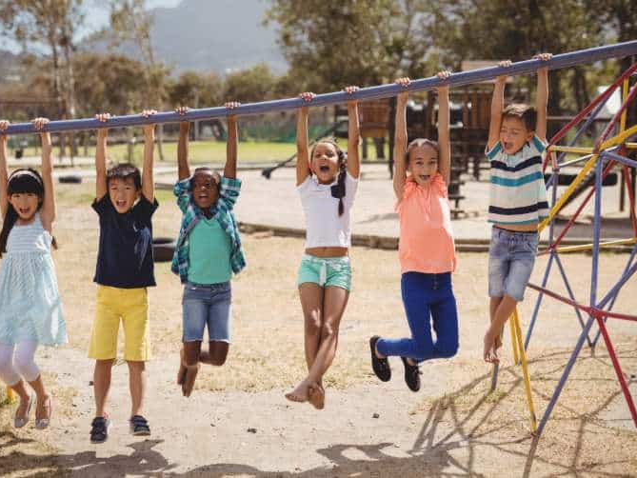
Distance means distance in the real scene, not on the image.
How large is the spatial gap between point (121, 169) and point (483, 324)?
4.34 meters

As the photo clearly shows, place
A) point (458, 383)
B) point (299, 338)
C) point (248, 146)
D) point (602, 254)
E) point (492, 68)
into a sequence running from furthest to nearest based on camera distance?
point (248, 146), point (602, 254), point (299, 338), point (458, 383), point (492, 68)

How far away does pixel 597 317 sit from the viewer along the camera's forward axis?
13.8 feet

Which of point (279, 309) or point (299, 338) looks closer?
point (299, 338)

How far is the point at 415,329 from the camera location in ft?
15.3

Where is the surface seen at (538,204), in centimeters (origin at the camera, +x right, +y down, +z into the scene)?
(140, -22, 473)

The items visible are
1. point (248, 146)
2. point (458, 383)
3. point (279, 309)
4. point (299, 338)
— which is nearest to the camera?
point (458, 383)

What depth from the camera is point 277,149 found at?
48575 mm

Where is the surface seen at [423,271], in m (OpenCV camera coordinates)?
(0.65, 0.20, 4.61)

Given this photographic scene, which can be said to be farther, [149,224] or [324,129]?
[324,129]

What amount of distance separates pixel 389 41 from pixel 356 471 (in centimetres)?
3826

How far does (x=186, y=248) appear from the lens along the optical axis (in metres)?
4.70

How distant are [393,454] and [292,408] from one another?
101 centimetres

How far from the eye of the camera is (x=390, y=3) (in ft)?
132

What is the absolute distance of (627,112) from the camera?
1378 cm

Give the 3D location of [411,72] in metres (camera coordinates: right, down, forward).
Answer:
(5.39, -9.60, 42.64)

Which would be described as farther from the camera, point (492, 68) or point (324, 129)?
point (324, 129)

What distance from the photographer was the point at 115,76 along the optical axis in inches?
2354

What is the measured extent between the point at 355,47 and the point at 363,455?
120 feet

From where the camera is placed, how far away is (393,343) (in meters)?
4.85

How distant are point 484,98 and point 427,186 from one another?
12.8 m

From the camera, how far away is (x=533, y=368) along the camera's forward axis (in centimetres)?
611

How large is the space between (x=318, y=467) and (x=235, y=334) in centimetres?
302
